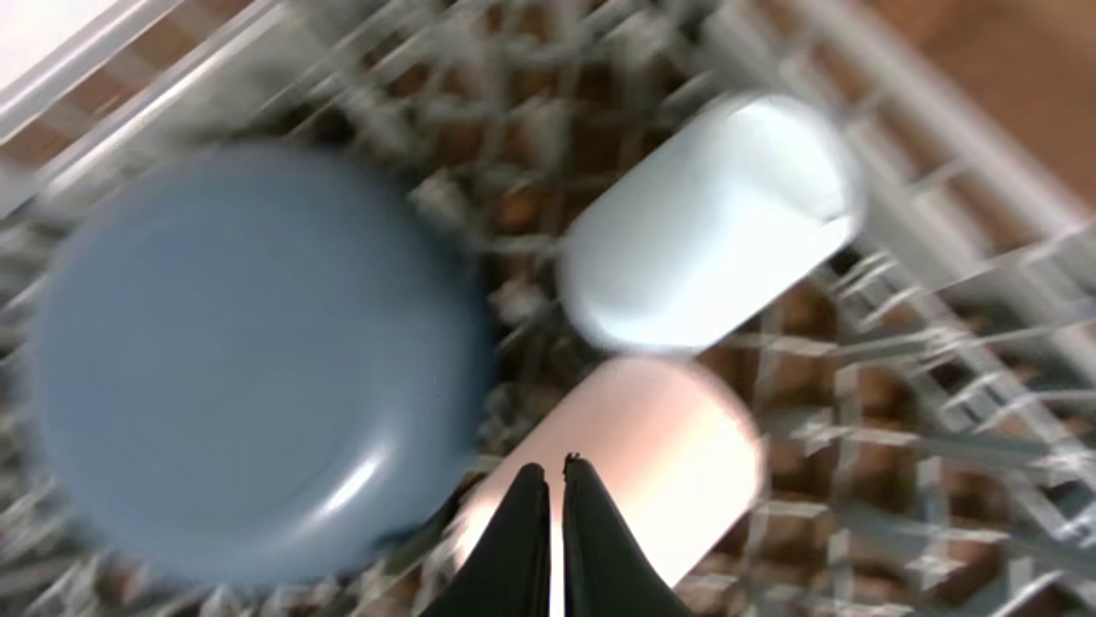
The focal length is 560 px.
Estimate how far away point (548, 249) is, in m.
0.289
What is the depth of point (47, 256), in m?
0.309
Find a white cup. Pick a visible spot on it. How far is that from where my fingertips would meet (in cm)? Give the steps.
Where the fingertips would meet: pixel (541, 510), depth ≈ 9.5 cm
White cup: pixel (737, 208), depth ≈ 17.3 cm
Ahead = object depth − fingertip depth = 17.3 − 9.5 = 7.8 cm
Right of the fingertips ≈ 6.1 cm
Down from the fingertips ≈ -6.5 cm
Total distance = √(ahead² + right² + down²) = √(7.8² + 6.1² + (-6.5)²) = 11.8 cm
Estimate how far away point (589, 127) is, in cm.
30.6
